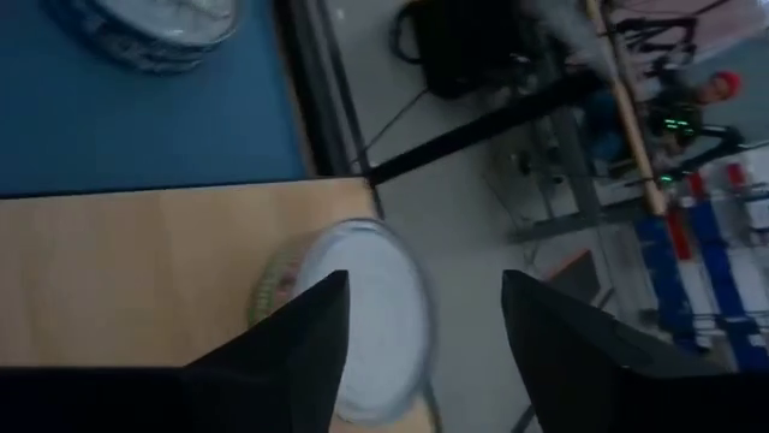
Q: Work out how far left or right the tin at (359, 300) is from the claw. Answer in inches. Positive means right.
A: -0.9
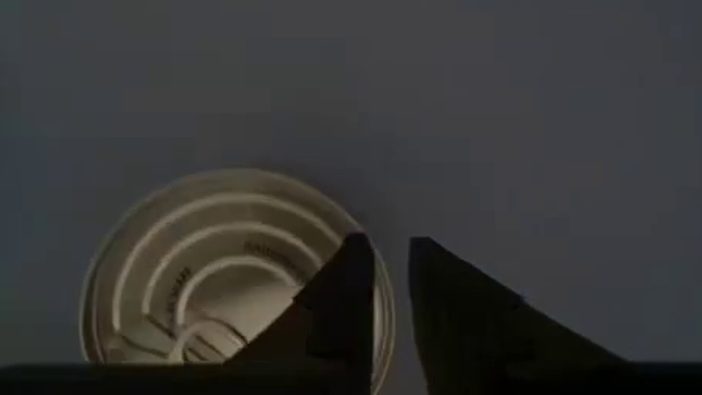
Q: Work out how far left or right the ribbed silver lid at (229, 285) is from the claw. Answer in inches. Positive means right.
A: -1.7
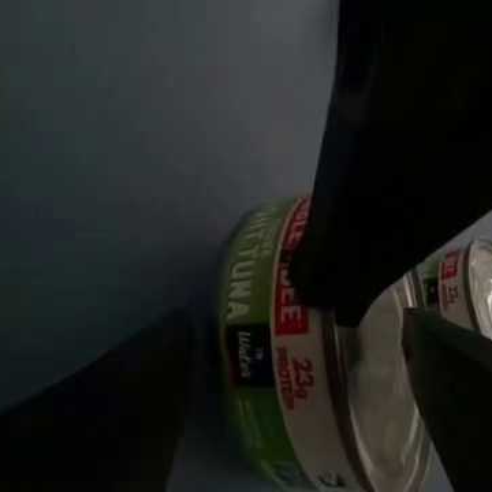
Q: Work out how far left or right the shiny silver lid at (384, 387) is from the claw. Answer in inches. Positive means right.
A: +0.8
